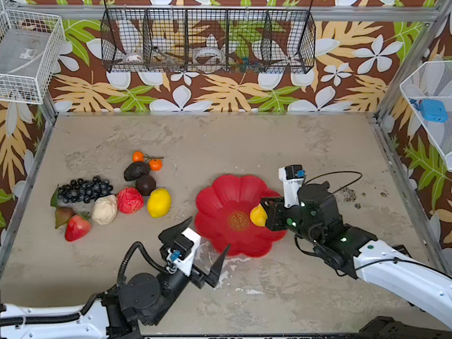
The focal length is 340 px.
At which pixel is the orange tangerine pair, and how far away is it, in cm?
(155, 163), 105.8 cm
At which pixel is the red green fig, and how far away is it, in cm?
(63, 214), 93.4 cm
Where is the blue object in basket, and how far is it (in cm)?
(432, 110), 87.4 cm
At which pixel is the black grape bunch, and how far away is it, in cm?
(78, 190), 97.4 cm
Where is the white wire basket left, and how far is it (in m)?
(13, 55), 0.869 m
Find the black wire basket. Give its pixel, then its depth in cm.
(277, 32), 98.1 cm
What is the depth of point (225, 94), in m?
1.20
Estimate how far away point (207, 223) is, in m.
0.94
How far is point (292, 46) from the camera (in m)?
1.01
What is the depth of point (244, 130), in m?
1.19
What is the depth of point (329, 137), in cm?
116.6
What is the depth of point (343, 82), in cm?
115.9
